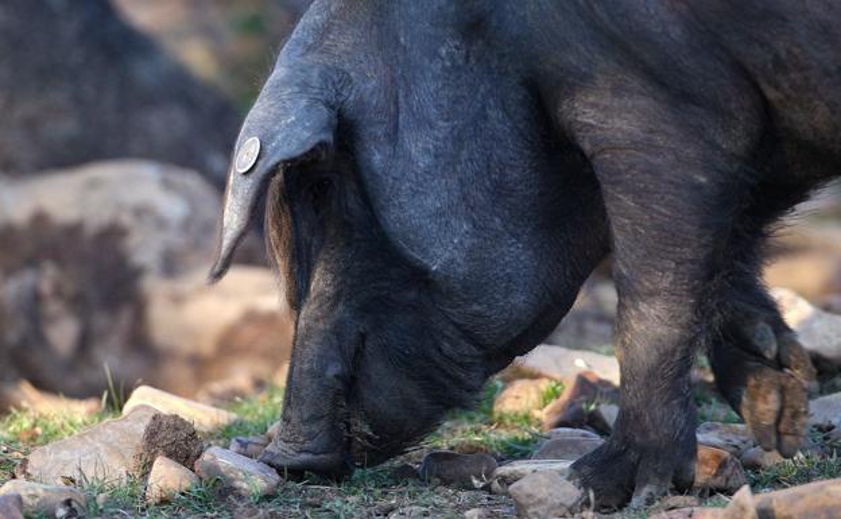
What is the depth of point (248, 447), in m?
9.590
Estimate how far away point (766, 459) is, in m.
8.891
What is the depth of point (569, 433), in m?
9.812
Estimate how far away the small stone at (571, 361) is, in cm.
1127.3
